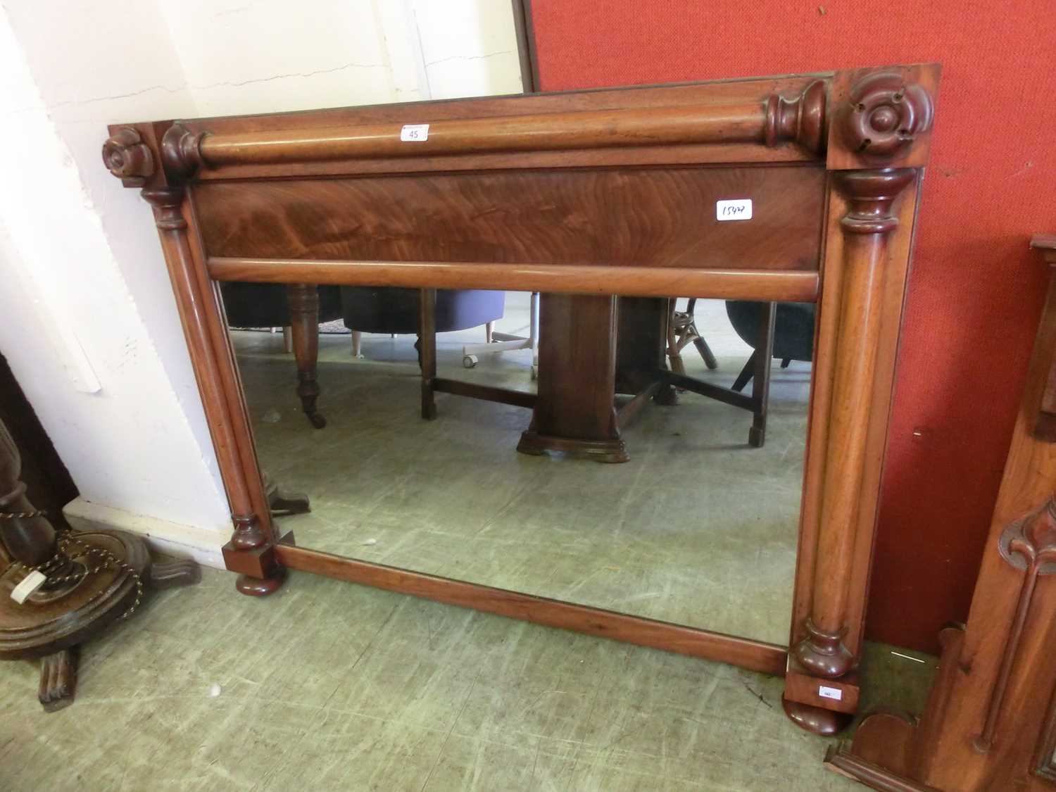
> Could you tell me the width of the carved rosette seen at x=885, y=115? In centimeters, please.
around 9.8 cm
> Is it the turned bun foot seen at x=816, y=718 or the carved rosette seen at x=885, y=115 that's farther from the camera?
the turned bun foot
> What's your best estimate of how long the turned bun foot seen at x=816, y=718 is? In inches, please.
around 4.0 in
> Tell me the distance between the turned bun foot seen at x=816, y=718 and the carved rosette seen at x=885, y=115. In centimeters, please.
around 85.7 cm
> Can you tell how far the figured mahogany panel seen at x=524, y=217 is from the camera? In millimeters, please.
around 1096 mm
